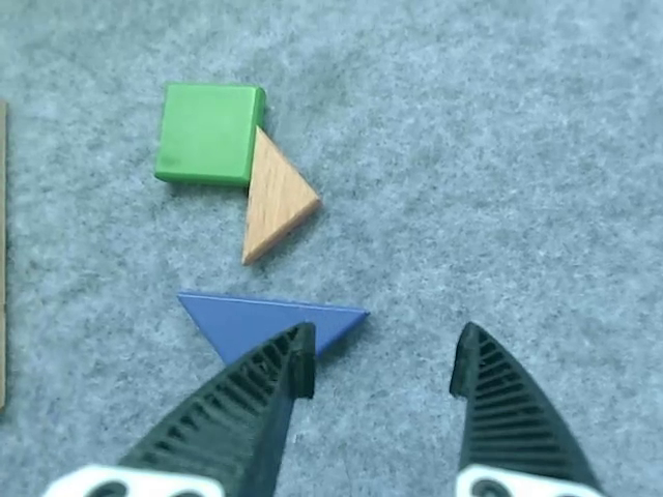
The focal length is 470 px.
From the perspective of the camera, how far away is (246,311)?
0.156m

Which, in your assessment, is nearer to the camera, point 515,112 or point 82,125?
point 515,112

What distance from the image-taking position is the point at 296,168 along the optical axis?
0.552 feet

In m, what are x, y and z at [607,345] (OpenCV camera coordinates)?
(0.084, 0.031, 0.149)

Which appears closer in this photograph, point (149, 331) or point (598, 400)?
point (598, 400)

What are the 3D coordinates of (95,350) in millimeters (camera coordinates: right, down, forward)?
(-90, 37, 171)

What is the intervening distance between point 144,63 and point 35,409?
136 millimetres

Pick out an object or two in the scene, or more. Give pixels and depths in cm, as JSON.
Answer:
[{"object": "green square", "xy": [209, 136], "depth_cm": 16.4}, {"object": "tan triangle", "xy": [275, 202], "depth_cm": 15.9}, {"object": "blue triangle", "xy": [264, 320], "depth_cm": 15.4}]

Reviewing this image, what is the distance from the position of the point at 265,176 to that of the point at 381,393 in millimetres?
83

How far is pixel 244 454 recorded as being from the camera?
0.240 feet

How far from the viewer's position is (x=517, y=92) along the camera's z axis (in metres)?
0.161

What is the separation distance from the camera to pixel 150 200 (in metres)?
0.175

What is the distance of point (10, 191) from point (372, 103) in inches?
5.69

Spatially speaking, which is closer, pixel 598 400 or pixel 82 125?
pixel 598 400

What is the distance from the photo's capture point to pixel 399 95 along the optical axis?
16.7cm

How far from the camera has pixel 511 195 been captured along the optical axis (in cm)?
15.8

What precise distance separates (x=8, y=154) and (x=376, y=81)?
0.147 m

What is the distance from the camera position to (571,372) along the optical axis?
15.0cm
